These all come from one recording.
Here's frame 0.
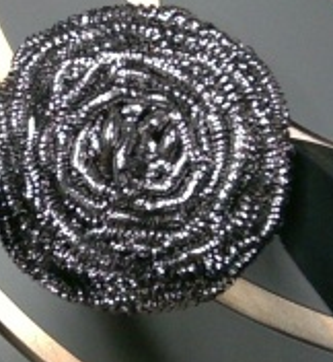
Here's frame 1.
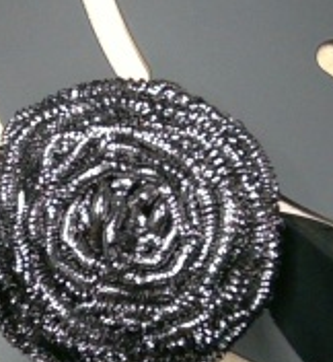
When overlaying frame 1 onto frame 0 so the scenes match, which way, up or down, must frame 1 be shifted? Up
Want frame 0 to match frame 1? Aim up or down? Up
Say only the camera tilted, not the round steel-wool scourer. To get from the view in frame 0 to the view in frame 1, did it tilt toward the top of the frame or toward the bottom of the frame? Toward the top of the frame
